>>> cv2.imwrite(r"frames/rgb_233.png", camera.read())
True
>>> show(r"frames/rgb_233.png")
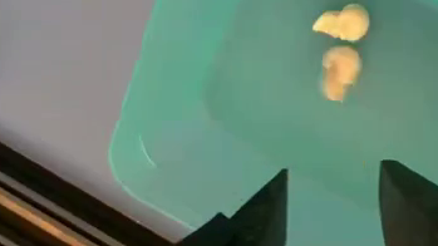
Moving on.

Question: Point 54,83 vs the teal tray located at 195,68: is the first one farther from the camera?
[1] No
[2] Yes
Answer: [2] Yes

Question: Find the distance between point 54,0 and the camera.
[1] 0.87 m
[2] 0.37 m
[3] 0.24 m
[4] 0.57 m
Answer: [3] 0.24 m

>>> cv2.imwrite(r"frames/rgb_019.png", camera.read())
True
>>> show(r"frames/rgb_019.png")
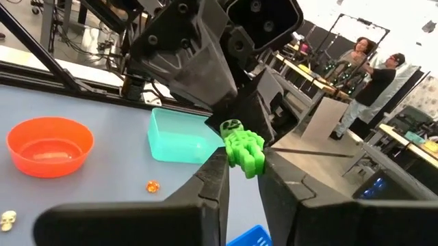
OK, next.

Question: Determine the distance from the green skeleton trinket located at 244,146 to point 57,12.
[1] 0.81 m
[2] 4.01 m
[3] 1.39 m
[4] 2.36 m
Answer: [4] 2.36 m

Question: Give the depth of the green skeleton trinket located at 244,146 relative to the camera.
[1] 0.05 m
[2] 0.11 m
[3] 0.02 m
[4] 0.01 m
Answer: [2] 0.11 m

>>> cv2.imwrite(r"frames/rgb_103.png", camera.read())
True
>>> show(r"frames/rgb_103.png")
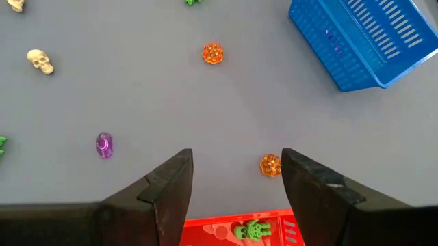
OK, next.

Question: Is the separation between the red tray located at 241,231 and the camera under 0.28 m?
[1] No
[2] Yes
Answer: [2] Yes

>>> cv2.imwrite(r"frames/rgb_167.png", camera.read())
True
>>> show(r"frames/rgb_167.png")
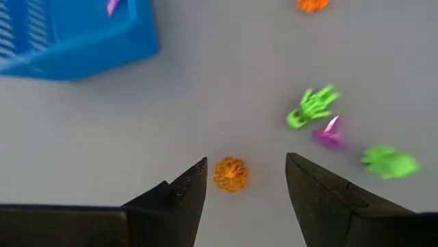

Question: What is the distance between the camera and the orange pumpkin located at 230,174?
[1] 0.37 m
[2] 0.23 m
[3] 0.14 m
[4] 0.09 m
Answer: [3] 0.14 m

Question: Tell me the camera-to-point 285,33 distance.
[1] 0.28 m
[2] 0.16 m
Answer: [2] 0.16 m

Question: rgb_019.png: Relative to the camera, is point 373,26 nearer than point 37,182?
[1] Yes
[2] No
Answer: [2] No

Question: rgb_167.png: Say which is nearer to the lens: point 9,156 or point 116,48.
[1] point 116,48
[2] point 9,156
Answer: [1] point 116,48

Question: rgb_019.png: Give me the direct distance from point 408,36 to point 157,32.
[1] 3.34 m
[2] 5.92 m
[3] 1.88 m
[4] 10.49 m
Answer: [1] 3.34 m

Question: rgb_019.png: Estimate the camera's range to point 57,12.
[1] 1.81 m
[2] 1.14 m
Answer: [1] 1.81 m

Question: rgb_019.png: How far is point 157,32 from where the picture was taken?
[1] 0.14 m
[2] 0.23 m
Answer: [1] 0.14 m

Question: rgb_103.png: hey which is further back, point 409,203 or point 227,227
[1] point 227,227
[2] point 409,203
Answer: [2] point 409,203

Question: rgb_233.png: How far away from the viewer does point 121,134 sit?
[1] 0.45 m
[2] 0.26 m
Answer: [2] 0.26 m

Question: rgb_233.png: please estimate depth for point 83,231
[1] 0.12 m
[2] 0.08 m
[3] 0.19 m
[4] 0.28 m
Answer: [4] 0.28 m

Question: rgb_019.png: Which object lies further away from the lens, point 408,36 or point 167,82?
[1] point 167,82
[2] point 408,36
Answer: [2] point 408,36

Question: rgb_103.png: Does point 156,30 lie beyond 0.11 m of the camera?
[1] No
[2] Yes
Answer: [2] Yes

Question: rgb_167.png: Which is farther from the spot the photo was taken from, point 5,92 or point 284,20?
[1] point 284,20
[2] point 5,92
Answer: [2] point 5,92

